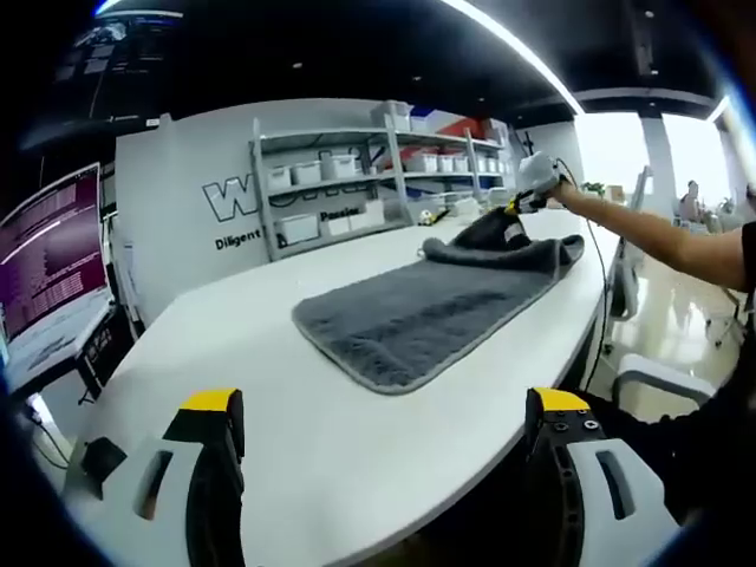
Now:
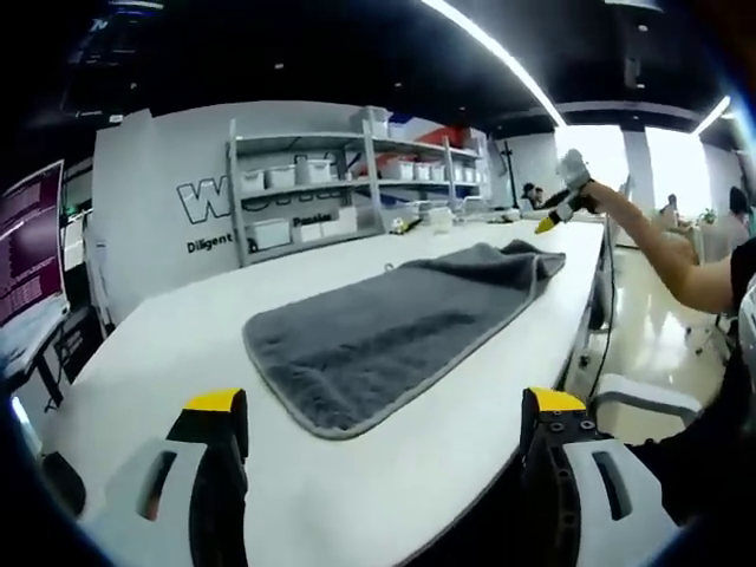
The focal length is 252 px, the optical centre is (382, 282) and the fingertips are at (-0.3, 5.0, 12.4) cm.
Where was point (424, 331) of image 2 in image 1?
[462, 307]
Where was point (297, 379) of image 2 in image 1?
[357, 349]
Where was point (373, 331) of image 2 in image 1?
[418, 307]
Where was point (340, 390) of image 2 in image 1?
[396, 355]
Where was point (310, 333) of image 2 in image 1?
[359, 313]
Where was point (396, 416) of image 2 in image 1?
[445, 374]
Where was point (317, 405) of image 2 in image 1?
[377, 368]
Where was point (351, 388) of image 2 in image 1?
[405, 353]
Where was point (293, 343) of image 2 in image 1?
[344, 322]
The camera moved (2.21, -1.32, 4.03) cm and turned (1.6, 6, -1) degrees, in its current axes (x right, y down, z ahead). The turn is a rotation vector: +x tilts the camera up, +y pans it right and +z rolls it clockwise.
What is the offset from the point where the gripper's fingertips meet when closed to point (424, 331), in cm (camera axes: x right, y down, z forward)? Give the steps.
In image 1: (462, 307)
Lens distortion: small
Without the rotation = (462, 307) rotated by (-1.6, -6, 1) degrees = (433, 314)
Disparity in y = 314 − 331 = -17 px
Pixels from centre = 314 − 282 = 32 px
Depth = (focal length × move down − pixels from centre × move ahead) ÷ disparity = (252 × (-1.32) − 32 × 4.03) ÷ (-17) = (-332.64 − 128.96) ÷ (-17) = -461.6 ÷ (-17) = 27.2 cm
Right of the camera = (x − centre x) × depth ÷ focal length = (424 − 382) × 27.2 ÷ 252 = 4.5 cm
Down from the camera = (y − centre y) × depth ÷ focal length = (331 − 282) × 27.2 ÷ 252 = 5.3 cm
Offset = (right, down, depth) − fingertips = (4.5, 5.3, 27.2) − (-0.3, 5.0, 12.4) = (4.8, 0.3, 14.8) cm
Between the fingers? no
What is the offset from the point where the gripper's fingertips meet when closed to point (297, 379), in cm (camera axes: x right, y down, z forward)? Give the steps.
In image 1: (357, 349)
Lens distortion: too large to triangulate
Estimated depth ≈ 21.1 cm
Right of the camera ≈ -7.9 cm
Down from the camera ≈ 9.1 cm
Offset = (right, down, depth) − fingertips = (-7.9, 9.1, 21.1) − (-0.3, 5.0, 12.4) = (-7.6, 4.1, 8.7) cm
Between the fingers? no
